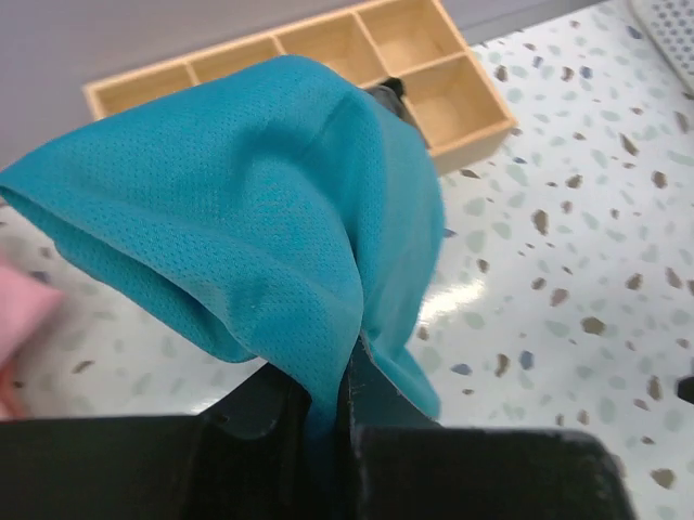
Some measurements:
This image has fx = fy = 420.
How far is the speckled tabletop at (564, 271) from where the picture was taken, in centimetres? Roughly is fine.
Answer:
38 cm
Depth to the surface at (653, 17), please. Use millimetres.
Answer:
449 mm
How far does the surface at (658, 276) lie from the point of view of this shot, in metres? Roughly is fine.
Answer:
0.38 m
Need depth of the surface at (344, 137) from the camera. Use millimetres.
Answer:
122 mm
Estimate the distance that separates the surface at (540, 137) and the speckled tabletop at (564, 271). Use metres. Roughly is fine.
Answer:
0.14 m
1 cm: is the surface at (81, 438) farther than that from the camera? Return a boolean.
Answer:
True
